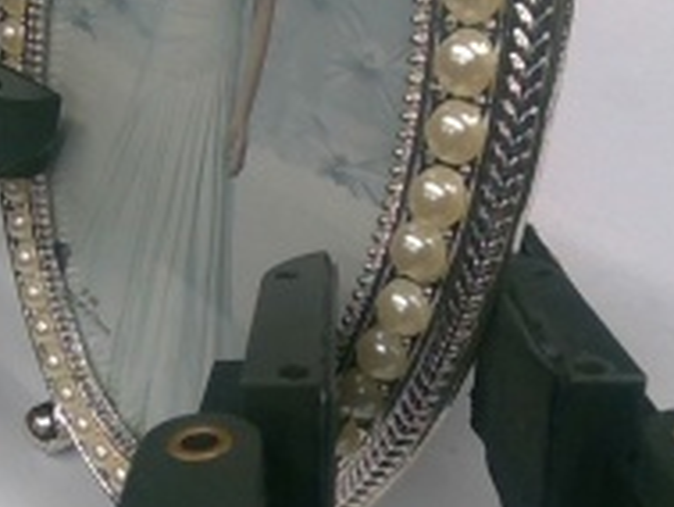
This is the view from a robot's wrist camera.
Operator: Range to the surface at (486, 351)? Answer in a sentence.
Robot: The photo places the surface at (486, 351) at a depth of 9.1cm.
Operator: Pick the nearer of the surface at (593, 251) and the surface at (55, 494). Answer in a sentence.
Robot: When the surface at (593, 251) and the surface at (55, 494) are compared by distance to the camera, the closer is the surface at (55, 494).
Operator: How far do you reckon the surface at (180, 112) is from the surface at (26, 248)? Answer in a sentence.
Robot: Between the surface at (180, 112) and the surface at (26, 248), the distance is 6.1cm.
